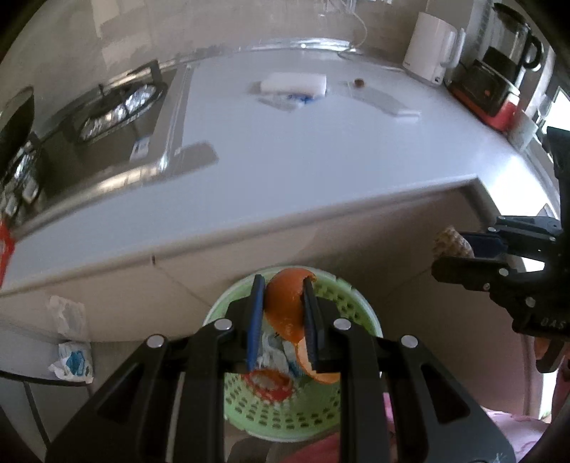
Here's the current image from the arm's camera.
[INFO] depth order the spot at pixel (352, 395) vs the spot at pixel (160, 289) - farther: The spot at pixel (160, 289)
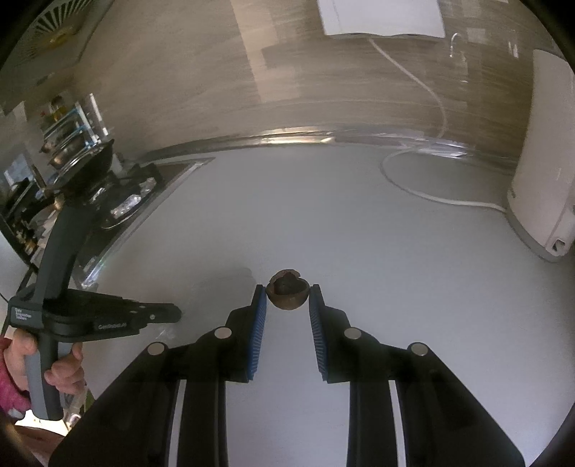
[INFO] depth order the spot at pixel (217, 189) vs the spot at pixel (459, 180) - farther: The spot at pixel (217, 189)
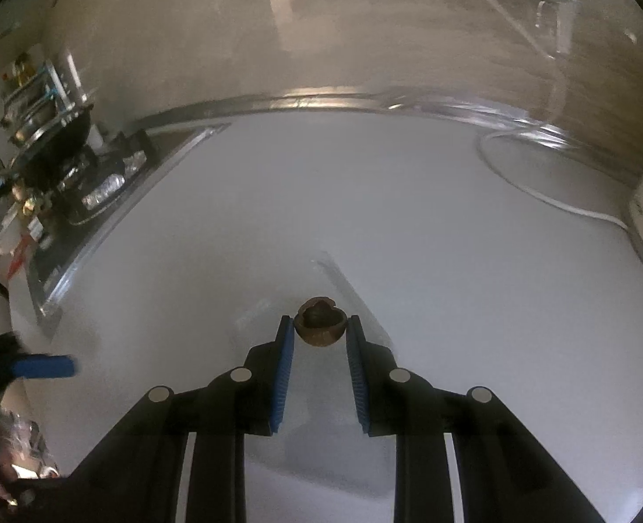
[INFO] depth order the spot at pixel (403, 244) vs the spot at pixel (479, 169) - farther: The spot at pixel (479, 169)
